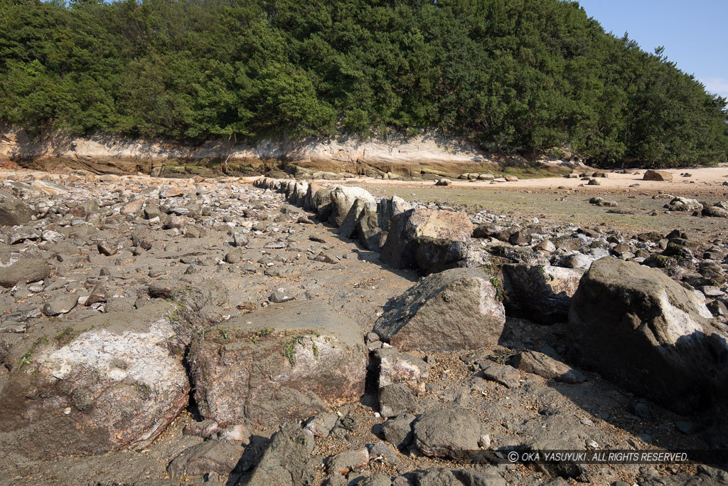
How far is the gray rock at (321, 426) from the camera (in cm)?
222.9
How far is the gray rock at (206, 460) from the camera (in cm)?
197.9
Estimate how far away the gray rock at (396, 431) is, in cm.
208.6
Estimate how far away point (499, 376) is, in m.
2.494
